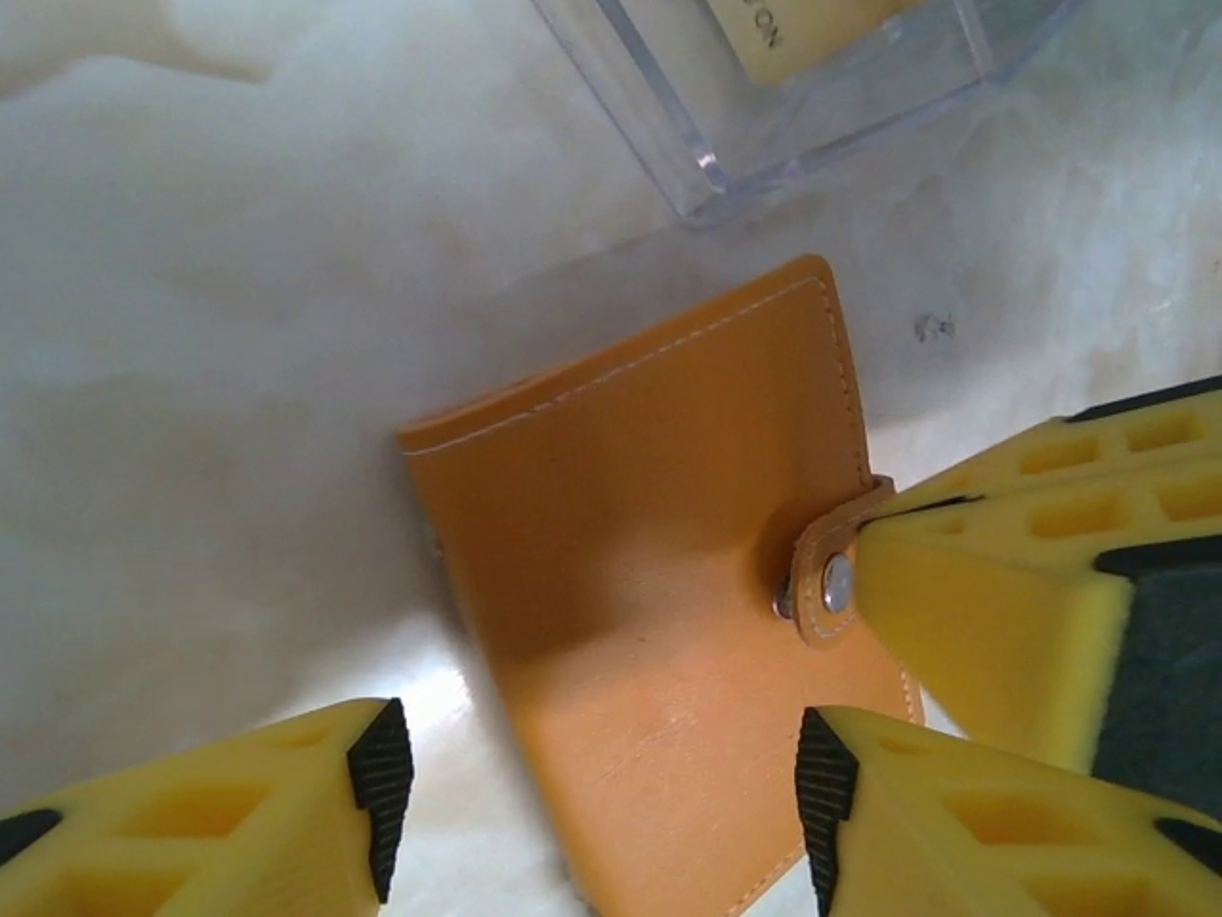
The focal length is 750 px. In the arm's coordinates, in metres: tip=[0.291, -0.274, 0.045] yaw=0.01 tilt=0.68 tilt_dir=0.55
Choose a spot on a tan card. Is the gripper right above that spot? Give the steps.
Tan card: at (778, 37)
Going straight down, the gripper lands at: (533, 688)
Offset right in the picture: about 0.041 m
Offset up in the picture: about 0.097 m
Picture right, in the arm's axes = (cos(yaw), sin(yaw)) = (cos(0.01), sin(0.01)) = (1.000, 0.010)
Picture up, in the arm's axes = (-sin(yaw), cos(yaw)) = (-0.010, 1.000)
Move = offset right * picture right + offset up * picture up = 0.041 * (1.000, 0.010) + 0.097 * (-0.010, 1.000) = (0.040, 0.097) m
Goal = tip + move = (0.291, -0.274) + (0.040, 0.097) = (0.331, -0.177) m
Distance to move = sqrt(0.040^2 + 0.097^2) = 0.105 m
Lined up (within 0.02 m)? 0.105 >= 0.02, so no
